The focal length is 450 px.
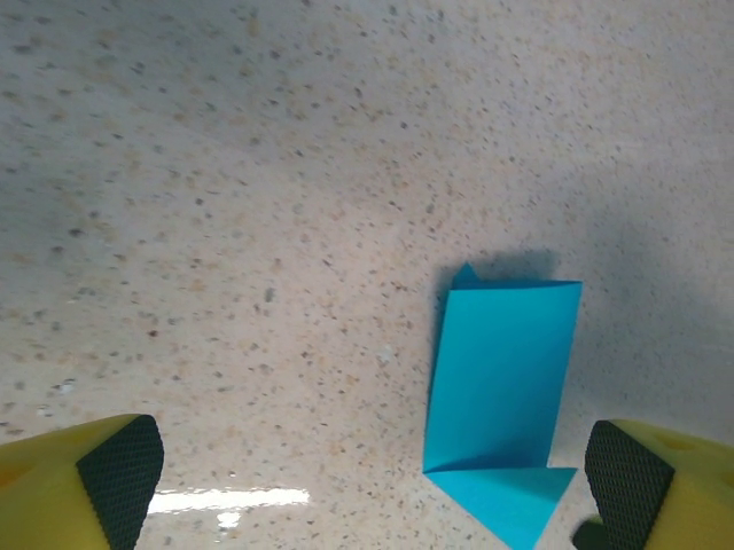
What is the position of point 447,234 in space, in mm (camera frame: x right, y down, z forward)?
(39, -19, 214)

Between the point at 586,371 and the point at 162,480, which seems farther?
the point at 586,371

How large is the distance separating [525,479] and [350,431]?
0.110m

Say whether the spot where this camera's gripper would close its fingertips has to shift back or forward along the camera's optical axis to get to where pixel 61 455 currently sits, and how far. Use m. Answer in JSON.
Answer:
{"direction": "back", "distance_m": 0.021}

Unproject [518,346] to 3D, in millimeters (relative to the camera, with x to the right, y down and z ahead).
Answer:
(82, 39, 241)

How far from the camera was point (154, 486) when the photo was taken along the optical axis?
0.093m

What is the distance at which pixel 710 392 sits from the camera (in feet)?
1.532

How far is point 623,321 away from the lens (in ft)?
1.088

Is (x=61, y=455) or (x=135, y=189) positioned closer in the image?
(x=61, y=455)

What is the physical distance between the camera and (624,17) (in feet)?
0.906

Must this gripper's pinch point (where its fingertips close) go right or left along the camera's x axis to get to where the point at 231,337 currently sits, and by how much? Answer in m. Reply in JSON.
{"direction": "left", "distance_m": 0.050}

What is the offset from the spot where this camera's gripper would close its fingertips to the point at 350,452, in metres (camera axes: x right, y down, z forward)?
(-0.009, 0.045, 0.105)

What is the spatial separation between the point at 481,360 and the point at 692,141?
0.285 meters

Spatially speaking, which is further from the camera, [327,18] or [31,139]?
[327,18]

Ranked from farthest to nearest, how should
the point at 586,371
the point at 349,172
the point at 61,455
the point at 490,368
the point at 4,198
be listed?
1. the point at 586,371
2. the point at 490,368
3. the point at 349,172
4. the point at 4,198
5. the point at 61,455

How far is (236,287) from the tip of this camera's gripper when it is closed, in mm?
86

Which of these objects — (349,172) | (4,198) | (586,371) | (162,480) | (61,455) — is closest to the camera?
(61,455)

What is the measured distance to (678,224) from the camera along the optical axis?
364mm

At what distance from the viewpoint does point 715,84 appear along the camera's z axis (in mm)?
367

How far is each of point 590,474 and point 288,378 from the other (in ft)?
0.373

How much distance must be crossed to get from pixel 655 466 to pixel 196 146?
14.5cm

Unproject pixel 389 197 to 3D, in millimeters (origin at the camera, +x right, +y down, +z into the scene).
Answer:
(10, -33, 192)

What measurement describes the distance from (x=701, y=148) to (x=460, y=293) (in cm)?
30.2

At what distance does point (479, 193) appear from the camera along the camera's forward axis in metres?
0.224

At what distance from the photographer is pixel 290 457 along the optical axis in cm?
18.1

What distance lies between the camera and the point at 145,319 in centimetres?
14.3

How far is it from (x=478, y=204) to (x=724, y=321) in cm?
40.3
